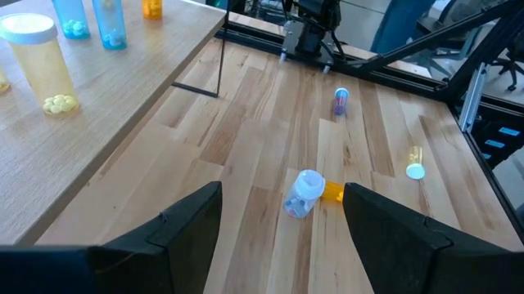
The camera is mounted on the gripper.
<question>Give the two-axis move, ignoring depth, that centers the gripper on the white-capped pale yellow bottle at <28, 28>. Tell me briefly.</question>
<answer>0.145 m left and 0.069 m up, then it's aligned.</answer>
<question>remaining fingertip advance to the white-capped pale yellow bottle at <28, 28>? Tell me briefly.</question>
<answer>0.067 m more.</answer>
